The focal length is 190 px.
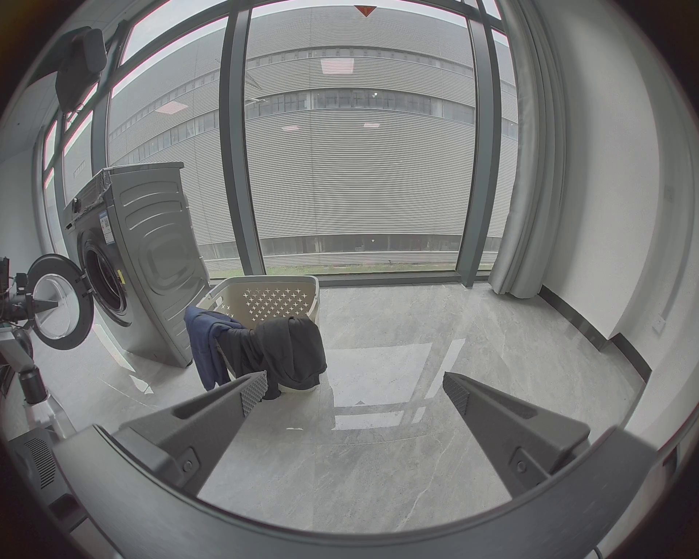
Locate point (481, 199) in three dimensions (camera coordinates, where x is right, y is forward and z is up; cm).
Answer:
(82.4, 98.5, 49.6)

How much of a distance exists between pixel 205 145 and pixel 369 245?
4.096 feet

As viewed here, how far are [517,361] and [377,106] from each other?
4.916 ft

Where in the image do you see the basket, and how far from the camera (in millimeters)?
(266, 298), 689 millimeters

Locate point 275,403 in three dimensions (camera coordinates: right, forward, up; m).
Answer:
(-0.262, 0.568, -0.437)

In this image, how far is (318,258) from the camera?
127.0 cm

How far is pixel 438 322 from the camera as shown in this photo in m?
0.93

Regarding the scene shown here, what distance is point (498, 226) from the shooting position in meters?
1.13

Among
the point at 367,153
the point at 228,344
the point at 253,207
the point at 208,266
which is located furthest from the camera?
the point at 208,266

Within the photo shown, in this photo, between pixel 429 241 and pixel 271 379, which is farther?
pixel 429 241

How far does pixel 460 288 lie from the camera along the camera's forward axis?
4.028 ft

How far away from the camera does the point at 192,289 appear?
28.39 inches

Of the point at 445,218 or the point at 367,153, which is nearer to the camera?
the point at 367,153

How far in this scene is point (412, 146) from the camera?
3.111 feet

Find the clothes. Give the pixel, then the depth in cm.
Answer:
(269, 350), 42.4 cm

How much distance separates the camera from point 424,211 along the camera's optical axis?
114.6 cm

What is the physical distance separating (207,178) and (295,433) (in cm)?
141.7

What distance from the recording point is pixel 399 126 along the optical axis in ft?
2.92

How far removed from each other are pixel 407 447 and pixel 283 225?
1.26 meters
